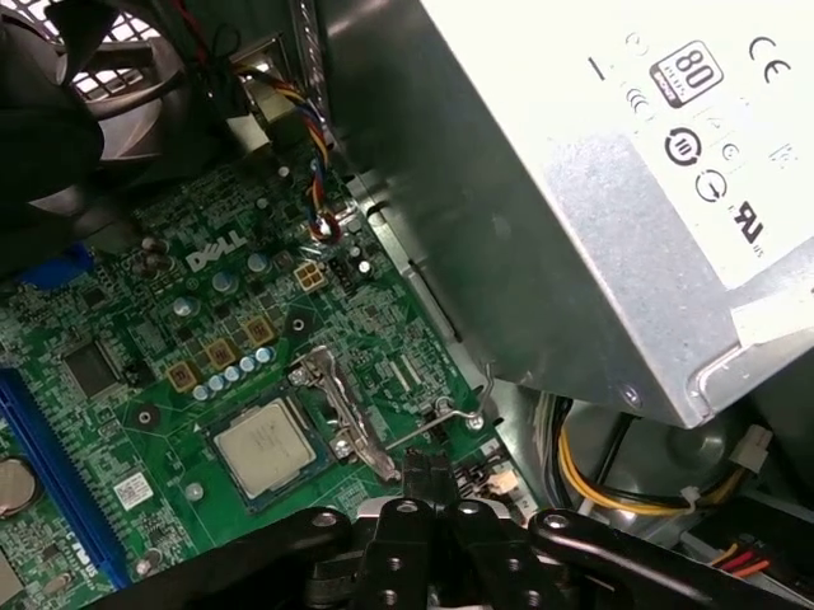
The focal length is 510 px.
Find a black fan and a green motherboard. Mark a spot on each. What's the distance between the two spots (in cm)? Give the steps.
Black fan: pixel (74, 155), depth ≈ 12.8 cm
Green motherboard: pixel (159, 362), depth ≈ 21.4 cm
Gap across the image ≈ 6.5 cm
Depth gap = 21.4 − 12.8 = 8.6 cm
Straight-line distance = √(gap across the image² + depth gap²) = √(6.5² + 8.6²) = 10.8 cm
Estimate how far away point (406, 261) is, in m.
0.234
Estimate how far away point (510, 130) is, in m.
0.084
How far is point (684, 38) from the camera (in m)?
0.087
